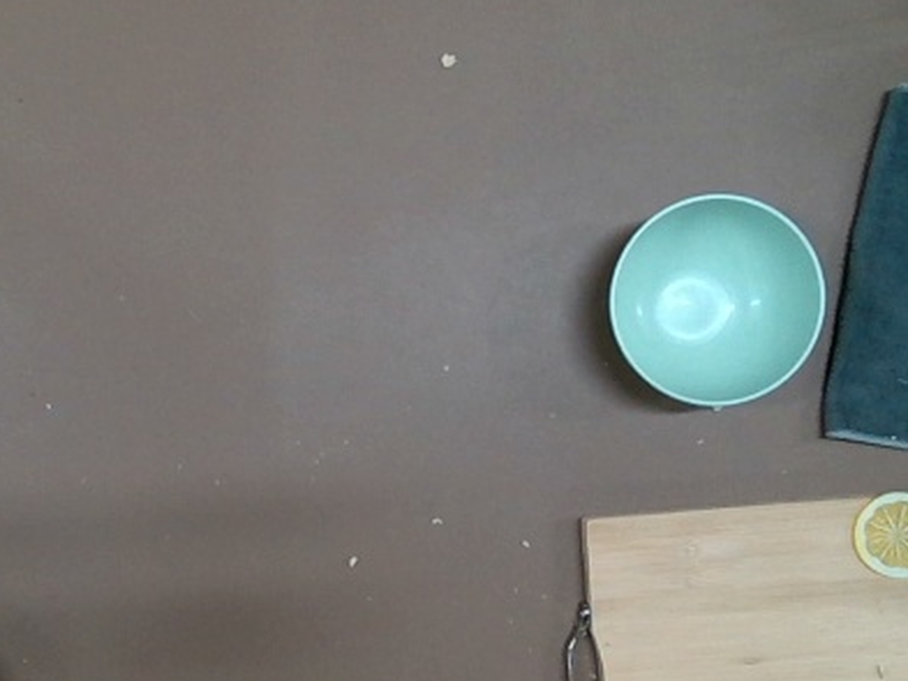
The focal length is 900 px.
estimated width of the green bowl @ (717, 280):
13.0 centimetres.
